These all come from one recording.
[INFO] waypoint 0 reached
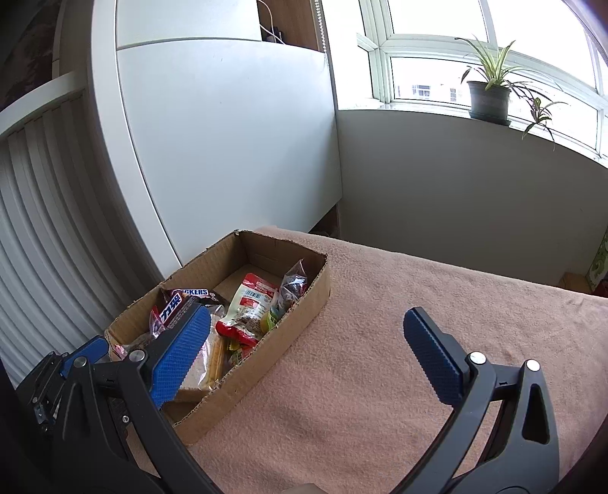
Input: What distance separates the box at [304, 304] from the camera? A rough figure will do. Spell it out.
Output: nine inches
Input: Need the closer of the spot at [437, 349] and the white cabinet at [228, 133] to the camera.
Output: the spot at [437, 349]
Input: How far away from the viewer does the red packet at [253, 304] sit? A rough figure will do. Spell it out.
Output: ten inches
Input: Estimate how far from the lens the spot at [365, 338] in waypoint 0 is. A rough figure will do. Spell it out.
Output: nine inches
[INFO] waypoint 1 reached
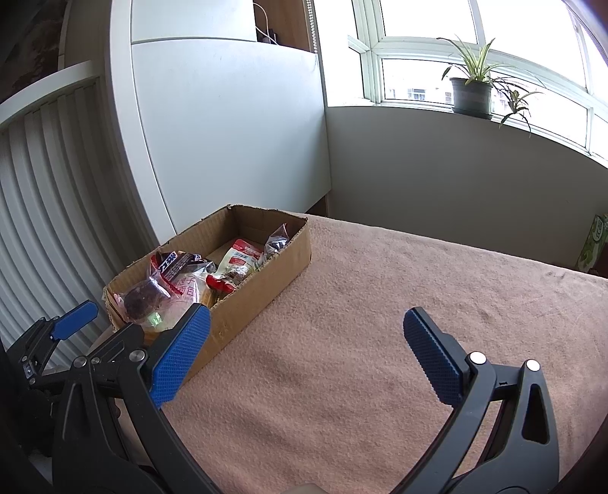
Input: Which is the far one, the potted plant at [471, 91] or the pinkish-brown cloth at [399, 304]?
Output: the potted plant
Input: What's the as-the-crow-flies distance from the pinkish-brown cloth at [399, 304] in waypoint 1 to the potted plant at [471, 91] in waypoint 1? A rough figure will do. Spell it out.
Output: twenty-six inches
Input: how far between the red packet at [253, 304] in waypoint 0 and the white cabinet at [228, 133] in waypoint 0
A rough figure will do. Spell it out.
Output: eleven inches
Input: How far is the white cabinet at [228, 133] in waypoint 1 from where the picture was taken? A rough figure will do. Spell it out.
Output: sixteen inches
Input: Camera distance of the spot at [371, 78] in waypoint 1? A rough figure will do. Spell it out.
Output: forty-four inches
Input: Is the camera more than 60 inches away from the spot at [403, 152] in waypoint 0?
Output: no
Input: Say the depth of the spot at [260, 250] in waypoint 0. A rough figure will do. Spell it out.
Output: thirteen inches
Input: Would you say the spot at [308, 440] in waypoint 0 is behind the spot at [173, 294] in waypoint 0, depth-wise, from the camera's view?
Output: no
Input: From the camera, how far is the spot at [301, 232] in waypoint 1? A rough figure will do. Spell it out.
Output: eleven inches
